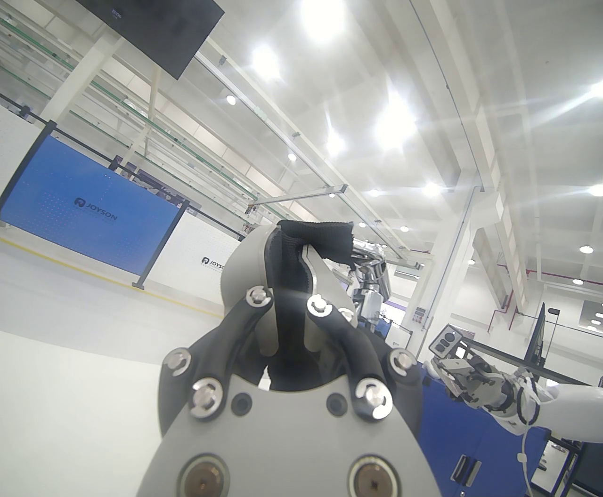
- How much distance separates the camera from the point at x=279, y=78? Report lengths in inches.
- about 152.3 inches
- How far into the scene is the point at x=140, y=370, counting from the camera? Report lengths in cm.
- about 41.8 centimeters
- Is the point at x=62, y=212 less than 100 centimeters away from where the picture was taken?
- no
